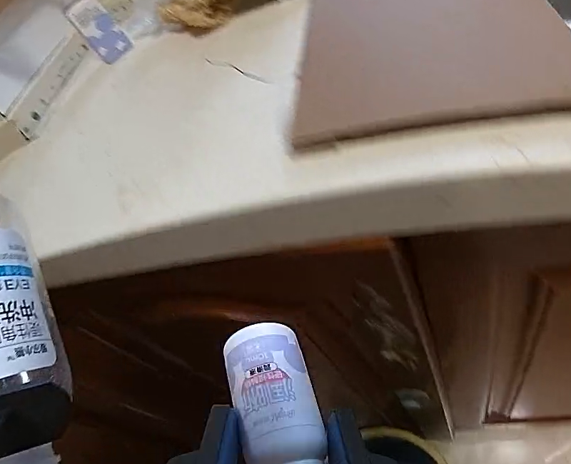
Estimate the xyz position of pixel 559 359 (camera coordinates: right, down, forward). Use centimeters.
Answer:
(33.0, 13.7, 43.9)

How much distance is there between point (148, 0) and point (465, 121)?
0.40m

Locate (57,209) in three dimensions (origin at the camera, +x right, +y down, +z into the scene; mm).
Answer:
(-202, -27, 358)

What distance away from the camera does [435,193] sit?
8.53 inches

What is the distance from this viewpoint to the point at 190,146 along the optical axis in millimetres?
315

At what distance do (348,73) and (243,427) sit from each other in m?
0.23

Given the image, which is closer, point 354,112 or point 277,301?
point 354,112

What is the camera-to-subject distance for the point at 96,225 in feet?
1.02

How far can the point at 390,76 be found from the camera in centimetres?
25.7

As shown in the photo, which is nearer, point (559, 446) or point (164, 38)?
point (164, 38)

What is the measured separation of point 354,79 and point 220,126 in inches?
4.07

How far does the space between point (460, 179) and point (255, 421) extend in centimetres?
15.6

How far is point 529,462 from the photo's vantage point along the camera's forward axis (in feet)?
2.34

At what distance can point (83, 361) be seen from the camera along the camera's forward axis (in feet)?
1.55

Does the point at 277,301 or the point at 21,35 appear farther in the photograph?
the point at 21,35

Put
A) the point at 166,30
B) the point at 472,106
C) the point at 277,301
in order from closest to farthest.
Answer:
the point at 472,106
the point at 277,301
the point at 166,30

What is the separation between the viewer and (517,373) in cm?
49.1

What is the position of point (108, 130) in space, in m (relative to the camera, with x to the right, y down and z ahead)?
(-0.170, -0.105, 0.400)

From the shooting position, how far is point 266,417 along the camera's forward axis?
0.11 meters

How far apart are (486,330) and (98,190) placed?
0.37m

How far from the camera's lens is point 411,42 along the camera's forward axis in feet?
0.89

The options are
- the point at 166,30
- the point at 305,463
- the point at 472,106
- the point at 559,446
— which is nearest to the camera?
the point at 305,463

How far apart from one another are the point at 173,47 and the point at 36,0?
346 mm
